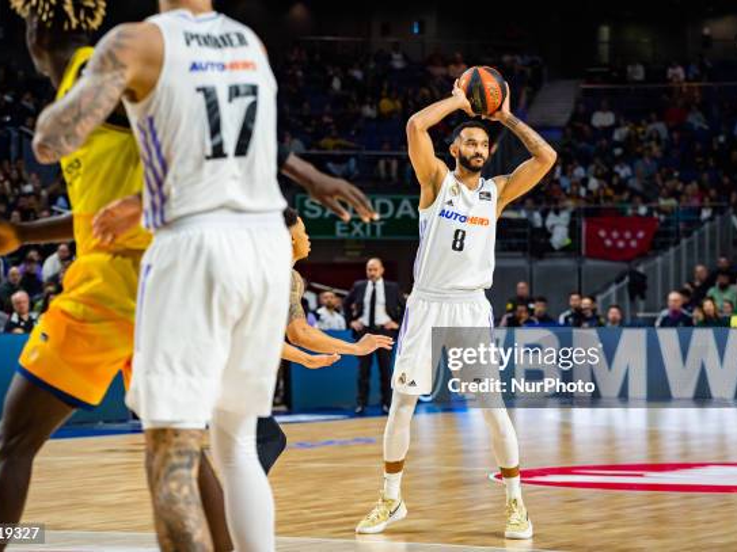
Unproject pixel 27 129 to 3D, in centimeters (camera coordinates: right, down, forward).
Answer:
(-607, -261, 2581)

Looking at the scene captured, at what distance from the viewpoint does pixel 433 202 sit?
8878 millimetres

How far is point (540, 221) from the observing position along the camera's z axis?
26933 millimetres

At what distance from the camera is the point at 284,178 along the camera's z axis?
1088 inches

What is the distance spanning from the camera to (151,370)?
4.54 m

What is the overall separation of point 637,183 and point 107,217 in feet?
85.5

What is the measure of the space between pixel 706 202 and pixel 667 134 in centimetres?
444

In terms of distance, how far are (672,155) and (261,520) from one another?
91.5 ft

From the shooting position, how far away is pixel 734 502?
31.9ft

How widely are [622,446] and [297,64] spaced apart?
20.9 m

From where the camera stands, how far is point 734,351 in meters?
20.7

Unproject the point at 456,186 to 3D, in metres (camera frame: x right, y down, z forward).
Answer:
(0.54, -0.55, 8.86)

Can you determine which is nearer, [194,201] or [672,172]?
[194,201]

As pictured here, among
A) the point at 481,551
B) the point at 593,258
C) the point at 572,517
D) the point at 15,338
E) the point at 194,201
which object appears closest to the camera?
the point at 194,201

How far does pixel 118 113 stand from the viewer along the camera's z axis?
521 cm

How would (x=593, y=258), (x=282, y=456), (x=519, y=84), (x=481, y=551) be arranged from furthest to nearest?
(x=519, y=84)
(x=593, y=258)
(x=282, y=456)
(x=481, y=551)

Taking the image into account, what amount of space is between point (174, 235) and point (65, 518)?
4911 mm

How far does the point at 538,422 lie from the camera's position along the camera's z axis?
56.5ft

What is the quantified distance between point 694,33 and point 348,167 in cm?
1550

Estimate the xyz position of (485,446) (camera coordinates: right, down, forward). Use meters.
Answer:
(1.15, 1.68, 14.31)

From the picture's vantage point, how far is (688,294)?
23.2 metres
